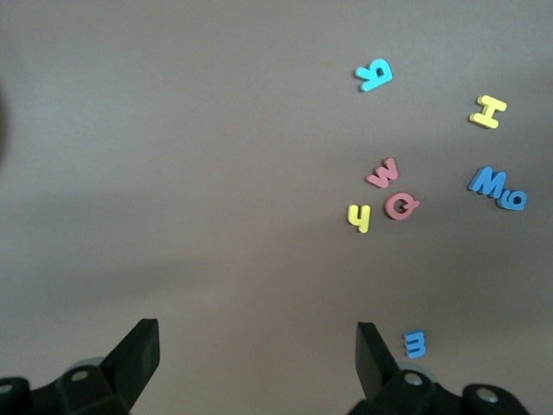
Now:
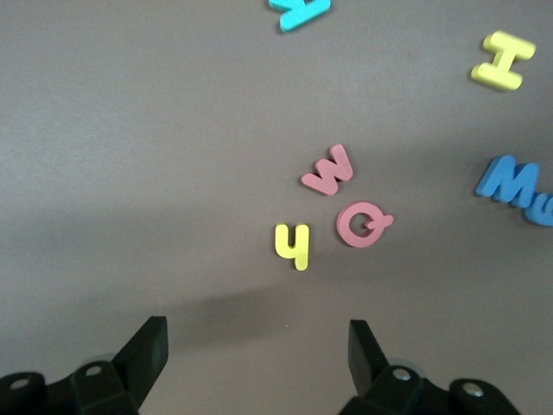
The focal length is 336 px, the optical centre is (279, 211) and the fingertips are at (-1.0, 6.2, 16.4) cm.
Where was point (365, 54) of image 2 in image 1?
[409, 105]
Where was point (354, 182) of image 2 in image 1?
[398, 180]
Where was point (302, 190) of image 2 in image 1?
[367, 185]
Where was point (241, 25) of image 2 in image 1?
[338, 87]
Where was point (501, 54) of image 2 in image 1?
[487, 107]
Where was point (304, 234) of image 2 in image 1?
[367, 211]
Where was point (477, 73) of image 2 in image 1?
[473, 118]
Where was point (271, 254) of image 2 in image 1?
[345, 222]
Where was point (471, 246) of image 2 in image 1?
[464, 221]
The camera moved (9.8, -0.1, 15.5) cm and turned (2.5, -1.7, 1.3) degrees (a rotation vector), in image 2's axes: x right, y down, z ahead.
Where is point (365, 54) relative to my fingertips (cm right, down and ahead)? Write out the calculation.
In image 1: (409, 105)
Lens distortion: small
With the camera's turn undone = (409, 105) rotated by (-2.5, 1.7, -1.3) degrees = (417, 117)
Disparity in y = 117 − 54 = 63 px
Pixels from centre = 117 − 211 = -94 px
Depth = (focal length × move down − pixels from centre × move ahead) ÷ disparity = (336 × (-0.1) − (-94) × 15.5) ÷ 63 = (-33.6 − (-1457)) ÷ 63 = 1423.4 ÷ 63 = 22.6 cm
Right of the camera = (x − centre x) × depth ÷ focal length = (365 − 279) × 22.6 ÷ 336 = 5.8 cm
Down from the camera = (y − centre y) × depth ÷ focal length = (54 − 211) × 22.6 ÷ 336 = -10.6 cm
From the fingertips = (right, down, depth) − fingertips = (5.8, -10.6, 22.6) − (-1.0, 6.2, 16.4) = (6.8, -16.8, 6.2) cm
Between the fingers? no
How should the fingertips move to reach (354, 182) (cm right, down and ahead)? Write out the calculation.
In image 1: (398, 180)
Lens distortion: small
With the camera's turn undone = (398, 180) rotated by (-2.5, 1.7, -1.3) degrees = (408, 192)
Disparity in x = 408 − 354 = 54 px
Pixels from centre = 408 − 279 = 129 px
Depth = (focal length × move right − pixels from centre × move ahead) ÷ disparity = (336 × 9.8 − 129 × 15.5) ÷ 54 = (3292.8 − 1999.5) ÷ 54 = 1293.3 ÷ 54 = 23.9 cm
Right of the camera = (x − centre x) × depth ÷ focal length = (354 − 279) × 23.9 ÷ 336 = 5.3 cm
Down from the camera = (y − centre y) × depth ÷ focal length = (182 − 211) × 23.9 ÷ 336 = -2.1 cm
From the fingertips = (right, down, depth) − fingertips = (5.3, -2.1, 23.9) − (-1.0, 6.2, 16.4) = (6.3, -8.3, 7.5) cm
Between the fingers? no
